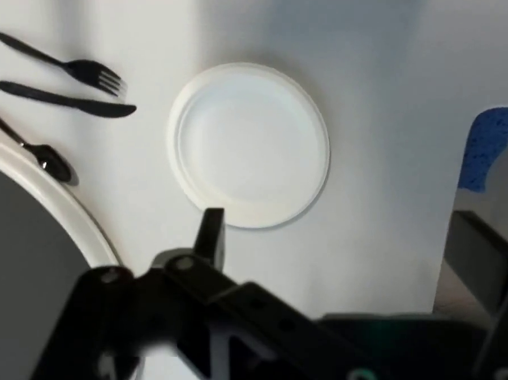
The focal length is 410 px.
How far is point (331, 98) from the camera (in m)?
0.350
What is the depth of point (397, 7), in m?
0.315
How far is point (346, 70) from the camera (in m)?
0.339
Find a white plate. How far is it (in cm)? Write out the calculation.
Position in the image: (248, 143)
Endpoints: (237, 63), (259, 227)
Span in the image = sqrt((259 - 237)^2 + (227 - 63)^2) = 165 px
Physical span ≈ 15.2 cm
Distance = focal length * physical span / span in the image = 410 * 15.2 / 165 = 37.8 cm
